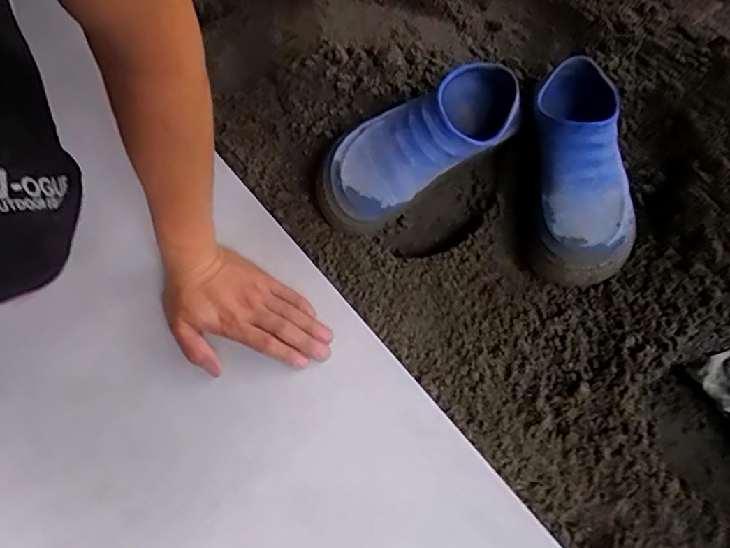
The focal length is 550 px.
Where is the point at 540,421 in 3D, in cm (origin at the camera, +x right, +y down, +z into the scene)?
(17.5, 14.7, 55.4)

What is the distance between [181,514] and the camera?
507 millimetres

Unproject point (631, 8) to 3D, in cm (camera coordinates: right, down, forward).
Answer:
(38.6, -38.3, 80.0)

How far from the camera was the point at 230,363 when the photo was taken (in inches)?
22.08

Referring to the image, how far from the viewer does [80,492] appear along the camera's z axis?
1.670 feet

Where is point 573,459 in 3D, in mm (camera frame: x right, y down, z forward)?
(204, 181, 541)

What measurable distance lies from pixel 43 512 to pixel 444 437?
0.38m

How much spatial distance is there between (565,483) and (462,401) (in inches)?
4.82

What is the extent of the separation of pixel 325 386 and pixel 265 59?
0.42 m

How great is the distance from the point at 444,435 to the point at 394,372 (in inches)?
3.10

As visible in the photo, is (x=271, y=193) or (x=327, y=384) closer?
(x=327, y=384)

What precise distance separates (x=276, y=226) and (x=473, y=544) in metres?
0.38

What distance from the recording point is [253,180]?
652 millimetres

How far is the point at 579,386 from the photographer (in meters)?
0.56

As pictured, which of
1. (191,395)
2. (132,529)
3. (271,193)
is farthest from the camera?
(271,193)

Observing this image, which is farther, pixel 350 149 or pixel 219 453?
pixel 350 149

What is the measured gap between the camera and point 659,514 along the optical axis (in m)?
0.51

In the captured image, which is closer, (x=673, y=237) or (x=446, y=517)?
(x=446, y=517)

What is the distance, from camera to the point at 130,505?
505mm

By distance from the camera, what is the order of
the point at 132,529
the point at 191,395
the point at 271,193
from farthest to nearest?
the point at 271,193 → the point at 191,395 → the point at 132,529

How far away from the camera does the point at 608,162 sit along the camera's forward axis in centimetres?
58.2

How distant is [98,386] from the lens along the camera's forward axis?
1.813 ft

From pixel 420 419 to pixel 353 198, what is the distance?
240 millimetres
